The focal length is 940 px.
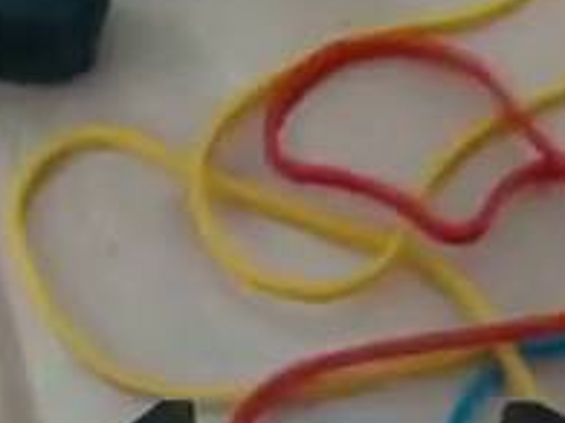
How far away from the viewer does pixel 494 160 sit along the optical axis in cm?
13.9

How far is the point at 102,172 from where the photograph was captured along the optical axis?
13.8 cm

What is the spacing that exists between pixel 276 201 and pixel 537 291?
0.038m

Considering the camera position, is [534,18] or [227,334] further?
[534,18]

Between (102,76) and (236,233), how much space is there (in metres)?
0.034

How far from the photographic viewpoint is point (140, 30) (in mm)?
150

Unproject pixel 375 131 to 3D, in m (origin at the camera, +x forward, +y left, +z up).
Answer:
(0.141, -0.014, 0.012)

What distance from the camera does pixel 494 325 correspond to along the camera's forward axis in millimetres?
124

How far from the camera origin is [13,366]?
12.4 cm

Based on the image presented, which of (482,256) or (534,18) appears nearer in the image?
(482,256)

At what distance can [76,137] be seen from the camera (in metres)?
0.139

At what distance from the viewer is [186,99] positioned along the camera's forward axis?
0.472 feet

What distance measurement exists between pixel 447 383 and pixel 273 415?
2.3 cm

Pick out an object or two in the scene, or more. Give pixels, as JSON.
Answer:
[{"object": "red band", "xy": [494, 328]}]

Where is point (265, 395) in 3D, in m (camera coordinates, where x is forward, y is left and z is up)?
(0.120, 0.002, -0.024)

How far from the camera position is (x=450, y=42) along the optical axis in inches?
5.90
